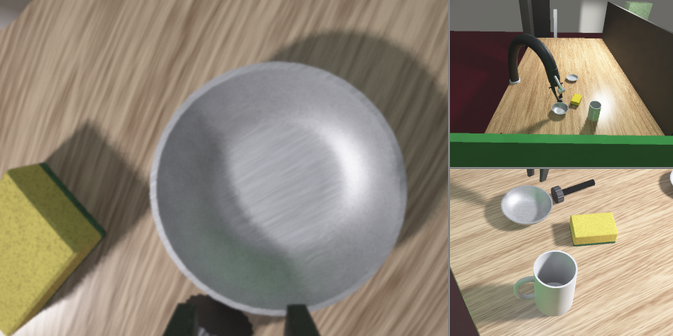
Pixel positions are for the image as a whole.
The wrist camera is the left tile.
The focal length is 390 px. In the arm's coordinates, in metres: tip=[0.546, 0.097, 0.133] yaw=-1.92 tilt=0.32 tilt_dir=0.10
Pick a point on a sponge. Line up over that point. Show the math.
Sponge: pixel (25, 245)
Where the gripper would land: (263, 239)
Gap right in the image ≈ -0.122 m
Gap up in the image ≈ -0.002 m
Image right, in the arm's axes = (cos(yaw), sin(yaw)) = (cos(-1.92), sin(-1.92)) = (-0.342, -0.940)
Image up, in the arm's axes = (-sin(yaw), cos(yaw)) = (0.940, -0.342)
Move = gap right * image right + gap up * image up = -0.122 * (-0.342, -0.940) + (-0.002) * (0.940, -0.342) = (0.040, 0.115) m
New position = tip + move = (0.546, 0.097) + (0.040, 0.115) = (0.586, 0.212) m
Distance to move = sqrt(0.040^2 + 0.115^2) = 0.122 m
Lined up before the move (within 0.02 m)? 0.122 >= 0.02, so no
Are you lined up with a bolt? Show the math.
Bolt: pixel (218, 334)
Where the gripper would land: (263, 239)
Gap right in the image ≈ -0.018 m
Gap up in the image ≈ -0.038 m
Image right, in the arm's axes = (cos(yaw), sin(yaw)) = (cos(-1.92), sin(-1.92)) = (-0.342, -0.940)
Image up, in the arm's axes = (-sin(yaw), cos(yaw)) = (0.940, -0.342)
Move = gap right * image right + gap up * image up = -0.018 * (-0.342, -0.940) + (-0.038) * (0.940, -0.342) = (-0.030, 0.030) m
New position = tip + move = (0.546, 0.097) + (-0.030, 0.030) = (0.516, 0.127) m
Distance to move = sqrt((-0.030)^2 + 0.030^2) = 0.042 m
Lined up (within 0.02 m)? 0.042 >= 0.02, so no
